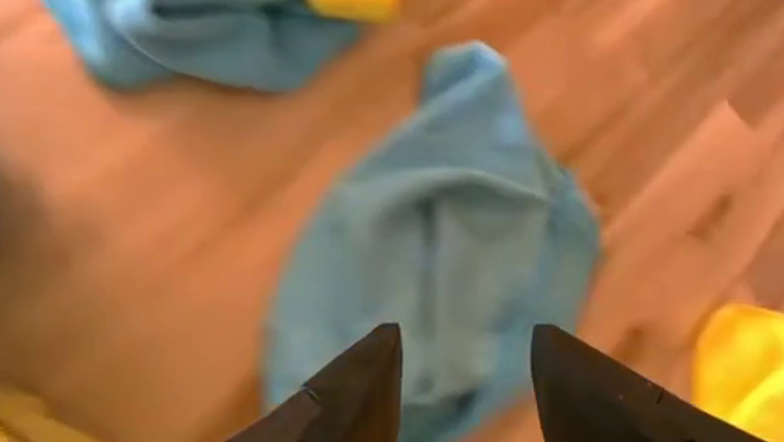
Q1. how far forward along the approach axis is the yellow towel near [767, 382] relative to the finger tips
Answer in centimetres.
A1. 18.4 centimetres

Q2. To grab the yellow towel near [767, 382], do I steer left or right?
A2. Right

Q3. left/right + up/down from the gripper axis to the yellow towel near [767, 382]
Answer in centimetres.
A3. Right by 20.6 centimetres and down by 12.8 centimetres

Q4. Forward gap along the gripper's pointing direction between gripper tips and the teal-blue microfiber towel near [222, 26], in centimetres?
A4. 19.6 centimetres

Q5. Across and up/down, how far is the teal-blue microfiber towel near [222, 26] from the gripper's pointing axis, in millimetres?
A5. Left by 117 millimetres and up by 79 millimetres

